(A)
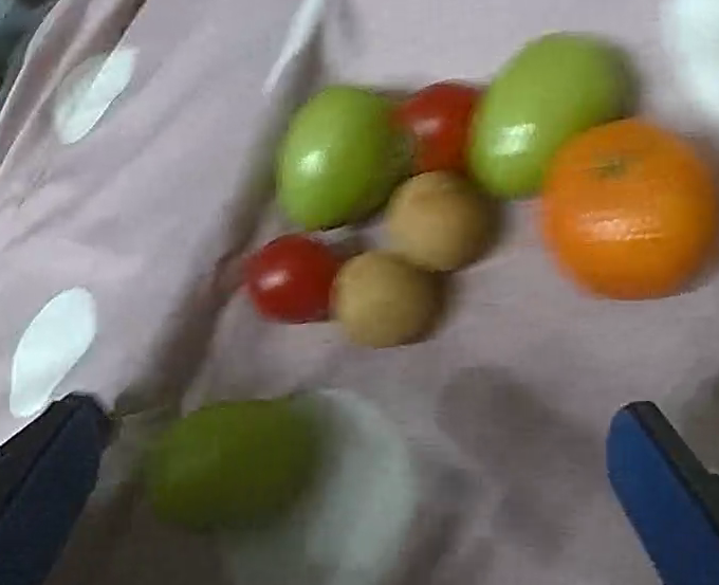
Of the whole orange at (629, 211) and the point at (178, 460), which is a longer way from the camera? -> the point at (178, 460)
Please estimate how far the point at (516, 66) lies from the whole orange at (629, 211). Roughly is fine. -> approximately 0.06 metres
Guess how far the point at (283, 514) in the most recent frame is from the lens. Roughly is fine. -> approximately 0.18 metres
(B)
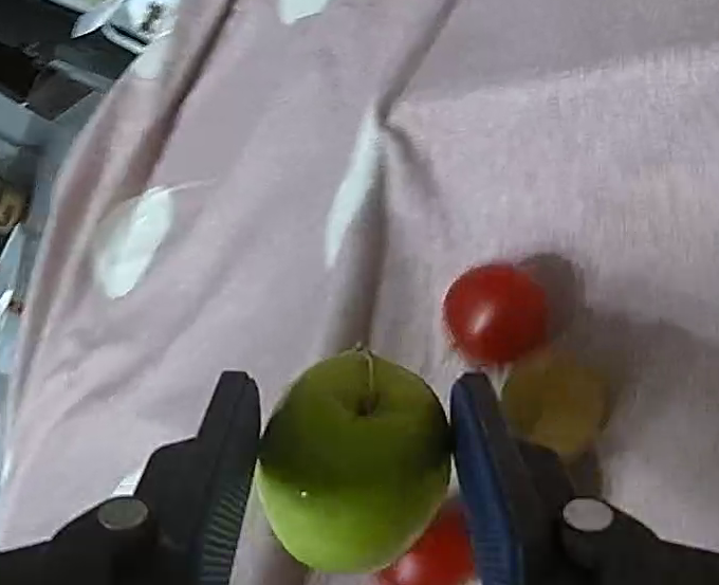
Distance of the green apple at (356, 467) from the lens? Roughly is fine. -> approximately 0.11 metres
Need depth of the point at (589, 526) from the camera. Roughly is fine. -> approximately 0.08 metres
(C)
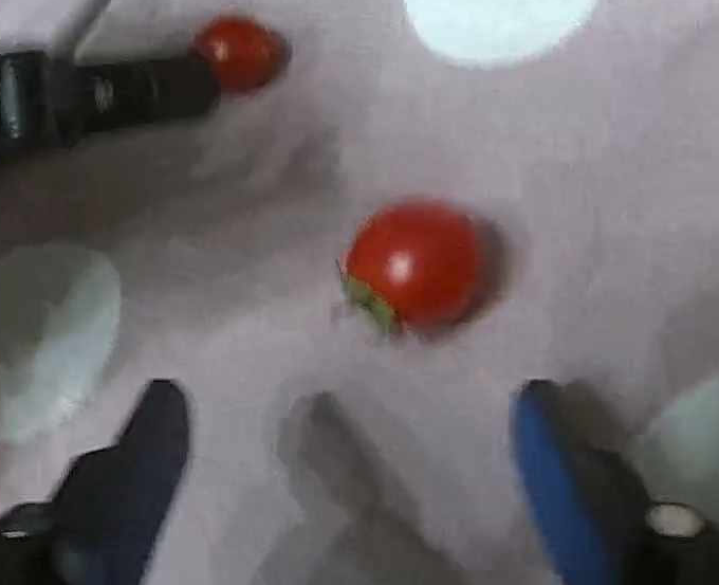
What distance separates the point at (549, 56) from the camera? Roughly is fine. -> approximately 0.18 metres
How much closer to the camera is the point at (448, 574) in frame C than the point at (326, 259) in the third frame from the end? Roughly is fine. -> 0.08 metres
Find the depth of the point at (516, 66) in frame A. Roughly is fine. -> approximately 0.16 metres
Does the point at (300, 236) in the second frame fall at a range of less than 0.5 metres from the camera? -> yes
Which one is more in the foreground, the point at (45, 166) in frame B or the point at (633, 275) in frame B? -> the point at (633, 275) in frame B
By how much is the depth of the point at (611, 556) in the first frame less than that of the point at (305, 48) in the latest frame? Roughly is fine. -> 0.08 metres
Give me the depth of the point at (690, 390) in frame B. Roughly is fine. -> approximately 0.15 metres
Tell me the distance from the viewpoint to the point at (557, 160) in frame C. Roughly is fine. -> approximately 0.16 metres
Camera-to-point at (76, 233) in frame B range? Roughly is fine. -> approximately 0.41 metres
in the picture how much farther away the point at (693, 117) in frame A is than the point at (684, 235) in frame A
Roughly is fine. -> approximately 0.03 metres
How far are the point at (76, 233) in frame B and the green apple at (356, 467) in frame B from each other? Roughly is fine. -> approximately 0.37 metres
